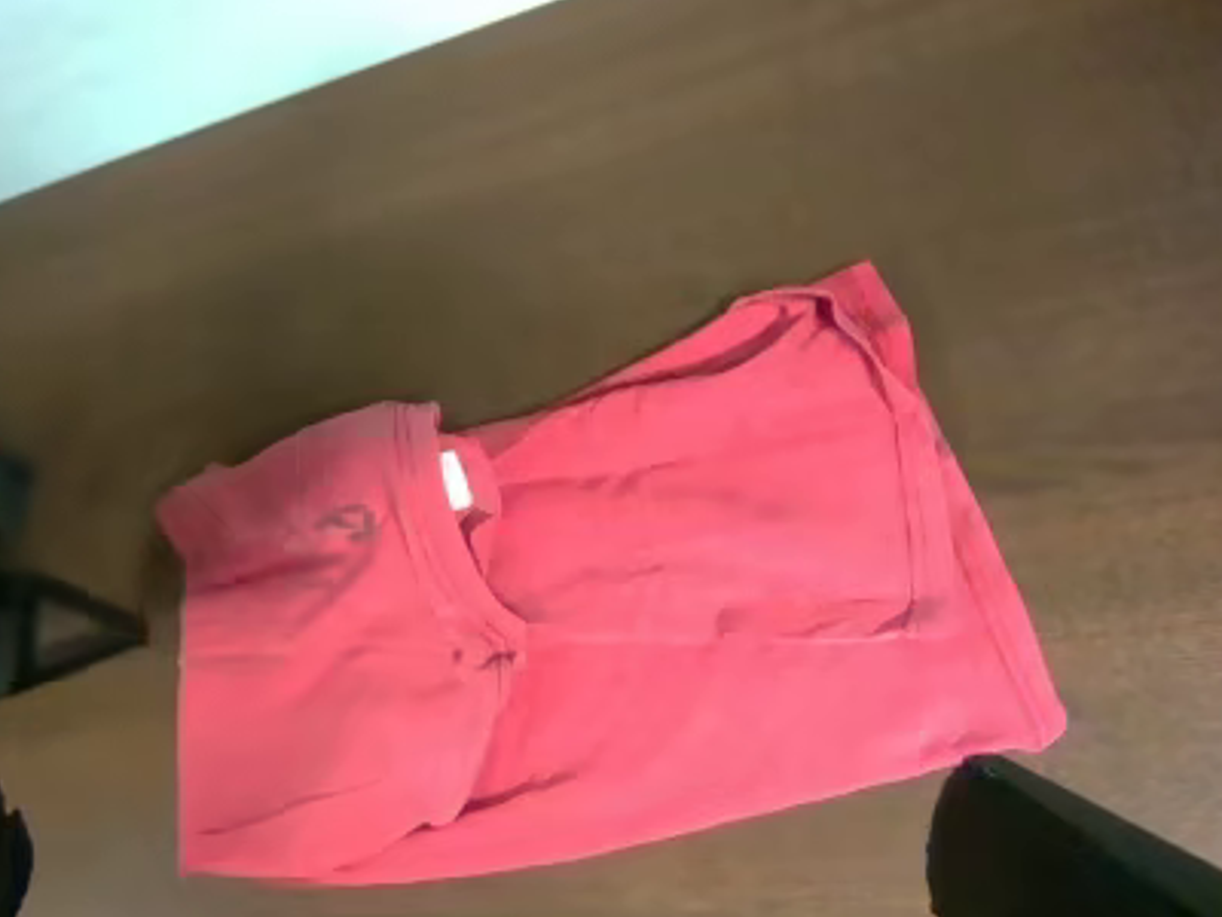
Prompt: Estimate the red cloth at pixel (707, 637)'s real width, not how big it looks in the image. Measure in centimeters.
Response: Around 23.6 cm

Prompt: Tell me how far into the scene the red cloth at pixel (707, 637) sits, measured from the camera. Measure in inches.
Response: Around 20.2 in

